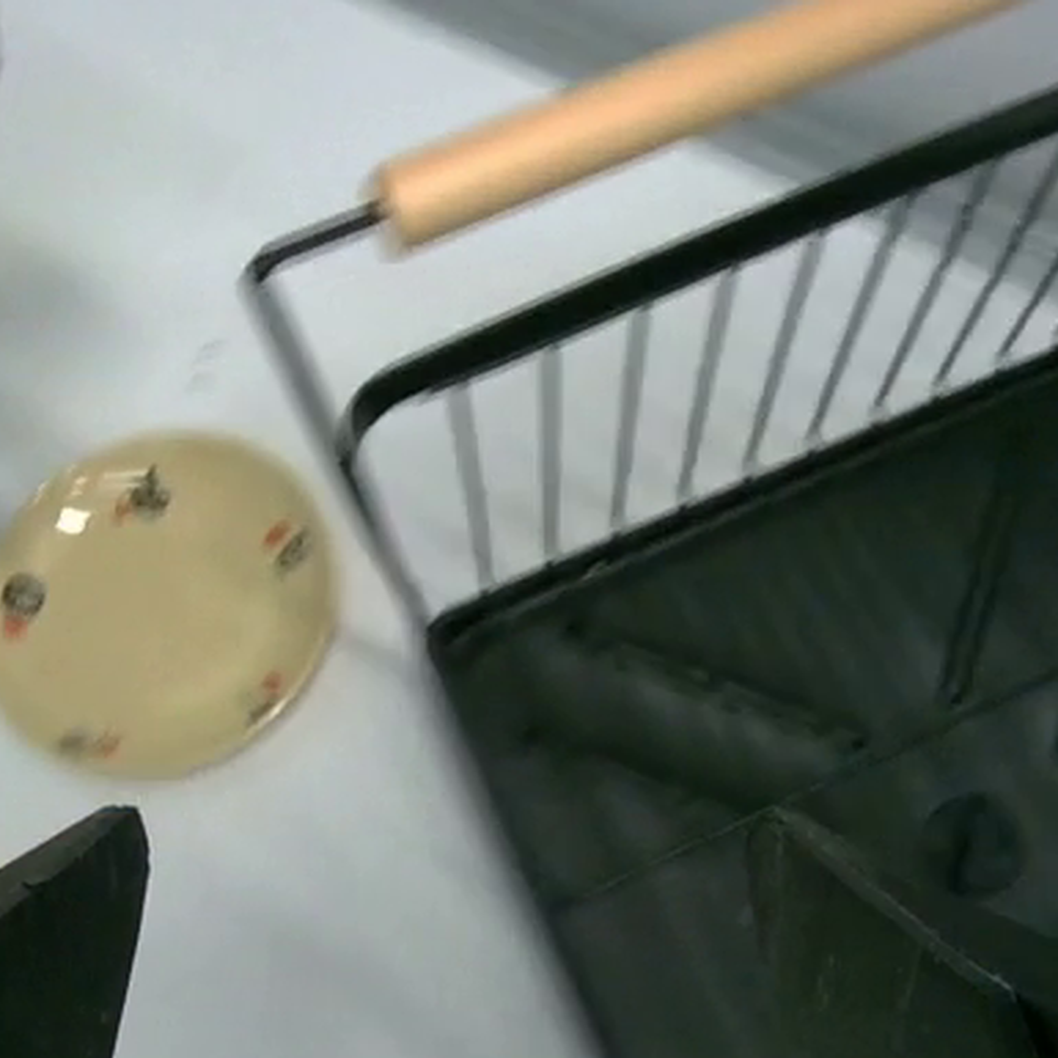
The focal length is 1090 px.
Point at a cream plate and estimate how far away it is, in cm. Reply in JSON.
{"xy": [155, 605], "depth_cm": 45.0}
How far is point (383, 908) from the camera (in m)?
0.40
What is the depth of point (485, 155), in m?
0.23
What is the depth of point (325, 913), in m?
0.40
